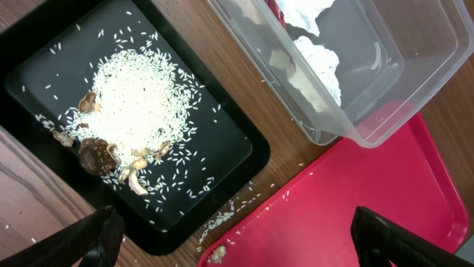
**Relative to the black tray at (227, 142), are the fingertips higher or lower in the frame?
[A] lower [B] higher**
A

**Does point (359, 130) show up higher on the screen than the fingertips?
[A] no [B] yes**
B

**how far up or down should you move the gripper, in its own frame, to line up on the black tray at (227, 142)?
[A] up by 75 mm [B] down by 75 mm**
B

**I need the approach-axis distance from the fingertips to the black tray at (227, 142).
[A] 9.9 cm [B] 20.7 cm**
B

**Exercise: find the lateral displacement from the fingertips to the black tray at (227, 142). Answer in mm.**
Left by 12 mm.

